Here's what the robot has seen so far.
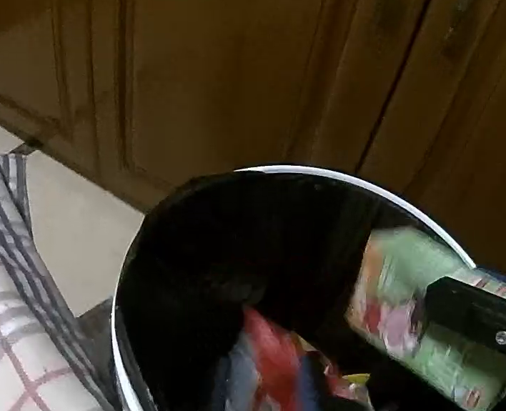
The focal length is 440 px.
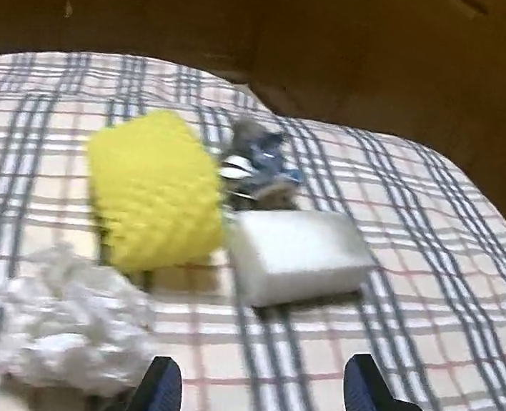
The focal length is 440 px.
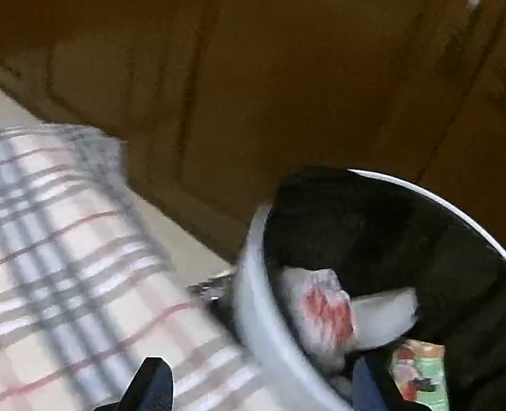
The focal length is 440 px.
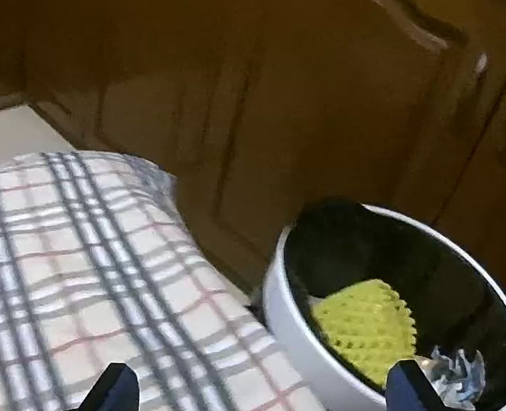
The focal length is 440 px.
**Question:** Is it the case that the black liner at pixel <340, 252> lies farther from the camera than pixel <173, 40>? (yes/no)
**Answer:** No.

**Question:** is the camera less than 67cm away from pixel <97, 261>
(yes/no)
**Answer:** Yes.

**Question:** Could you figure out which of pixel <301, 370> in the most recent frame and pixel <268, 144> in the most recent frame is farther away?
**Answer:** Pixel <268, 144> in the most recent frame.

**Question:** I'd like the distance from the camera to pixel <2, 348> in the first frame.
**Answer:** 16.7cm.

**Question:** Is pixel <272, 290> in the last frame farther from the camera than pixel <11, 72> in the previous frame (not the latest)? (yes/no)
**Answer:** No.

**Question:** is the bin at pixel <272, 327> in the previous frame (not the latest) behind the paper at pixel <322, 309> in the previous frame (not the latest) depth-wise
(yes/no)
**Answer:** No.

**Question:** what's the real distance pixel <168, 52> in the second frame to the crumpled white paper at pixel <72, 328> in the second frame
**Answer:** 143.5cm.

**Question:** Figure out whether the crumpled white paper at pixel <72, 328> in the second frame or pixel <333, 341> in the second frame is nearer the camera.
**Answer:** The crumpled white paper at pixel <72, 328> in the second frame.

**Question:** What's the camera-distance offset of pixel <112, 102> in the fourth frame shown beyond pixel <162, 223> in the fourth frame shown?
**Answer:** 72.3cm.

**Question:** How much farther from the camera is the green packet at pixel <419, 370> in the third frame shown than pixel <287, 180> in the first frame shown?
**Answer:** 4.6cm.

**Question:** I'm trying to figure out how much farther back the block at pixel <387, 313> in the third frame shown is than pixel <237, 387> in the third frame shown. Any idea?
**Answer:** 12.3cm.

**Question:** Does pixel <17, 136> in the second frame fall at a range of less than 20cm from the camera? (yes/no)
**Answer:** No.

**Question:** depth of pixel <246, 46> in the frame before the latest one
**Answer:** 61.3cm.

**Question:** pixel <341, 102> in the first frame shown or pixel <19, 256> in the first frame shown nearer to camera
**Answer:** Pixel <19, 256> in the first frame shown.

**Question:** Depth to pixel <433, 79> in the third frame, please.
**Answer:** 47.7cm.

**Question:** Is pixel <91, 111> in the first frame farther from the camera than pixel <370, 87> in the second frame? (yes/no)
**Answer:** No.

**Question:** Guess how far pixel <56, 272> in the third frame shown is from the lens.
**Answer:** 20.6cm.

